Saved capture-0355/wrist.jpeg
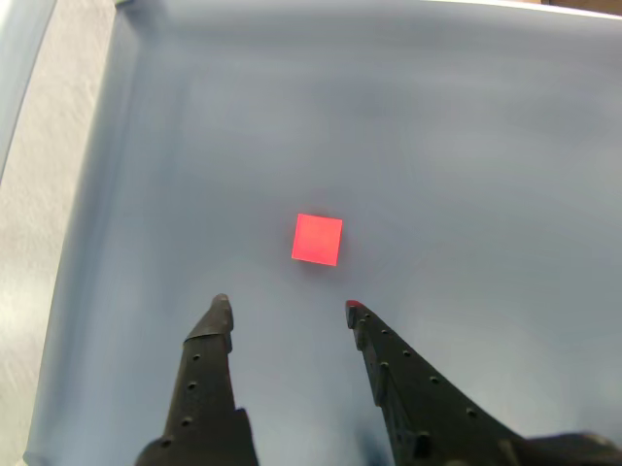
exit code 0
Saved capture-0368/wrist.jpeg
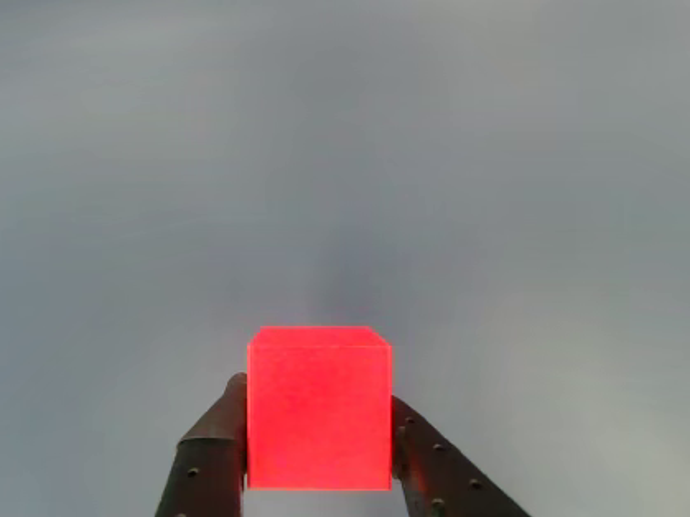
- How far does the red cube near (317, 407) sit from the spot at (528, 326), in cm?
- 13.4 cm
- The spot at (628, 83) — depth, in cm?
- 20.6 cm
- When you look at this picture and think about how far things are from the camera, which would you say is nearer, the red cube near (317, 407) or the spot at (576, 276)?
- The red cube near (317, 407)
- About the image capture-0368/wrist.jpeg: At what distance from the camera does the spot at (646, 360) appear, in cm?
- 20.3 cm
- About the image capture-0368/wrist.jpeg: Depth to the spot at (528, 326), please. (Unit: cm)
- 20.0 cm
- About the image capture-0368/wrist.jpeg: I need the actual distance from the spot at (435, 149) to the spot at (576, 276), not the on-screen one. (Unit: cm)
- 8.9 cm
